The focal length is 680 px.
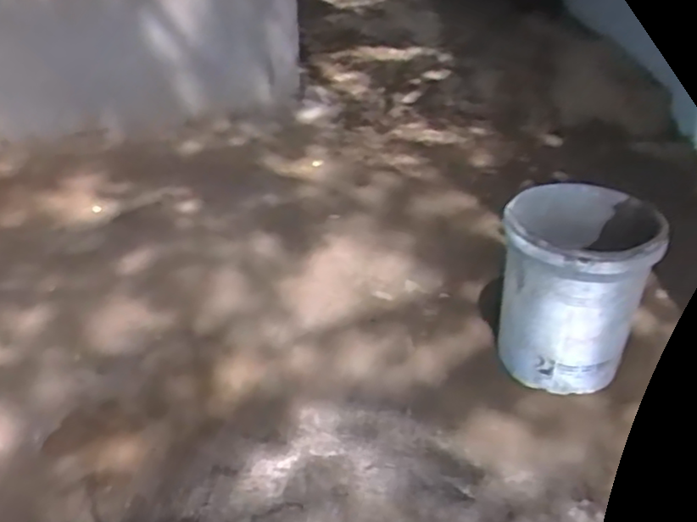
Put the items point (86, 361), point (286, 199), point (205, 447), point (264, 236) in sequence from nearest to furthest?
1. point (205, 447)
2. point (86, 361)
3. point (264, 236)
4. point (286, 199)

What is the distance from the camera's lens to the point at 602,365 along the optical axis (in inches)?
54.29

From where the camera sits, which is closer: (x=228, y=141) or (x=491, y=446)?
(x=491, y=446)

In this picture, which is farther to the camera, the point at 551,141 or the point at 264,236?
the point at 551,141

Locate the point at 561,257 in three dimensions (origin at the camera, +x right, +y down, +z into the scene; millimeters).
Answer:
(385, -7, 1220)

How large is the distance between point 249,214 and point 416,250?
0.501 meters

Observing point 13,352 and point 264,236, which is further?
point 264,236

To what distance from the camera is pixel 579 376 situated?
136.8 centimetres

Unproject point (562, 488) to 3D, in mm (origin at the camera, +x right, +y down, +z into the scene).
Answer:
(372, 396, 1176)

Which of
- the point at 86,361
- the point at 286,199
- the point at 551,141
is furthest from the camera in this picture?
the point at 551,141

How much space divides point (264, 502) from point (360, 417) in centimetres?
31.2

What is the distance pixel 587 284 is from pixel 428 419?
1.298 ft

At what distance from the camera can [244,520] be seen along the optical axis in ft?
3.379

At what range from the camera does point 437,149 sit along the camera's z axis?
2531mm

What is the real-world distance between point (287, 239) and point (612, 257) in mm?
941

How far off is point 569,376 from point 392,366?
0.361 metres

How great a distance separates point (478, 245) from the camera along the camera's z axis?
1.962m

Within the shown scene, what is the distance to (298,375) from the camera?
1.437m

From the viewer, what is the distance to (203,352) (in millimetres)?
1481

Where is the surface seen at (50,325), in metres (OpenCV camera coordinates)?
(-0.689, 0.150, 1.564)

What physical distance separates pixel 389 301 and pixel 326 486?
65.5 cm

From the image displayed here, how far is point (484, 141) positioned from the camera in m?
2.473

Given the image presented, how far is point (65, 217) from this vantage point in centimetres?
207.4
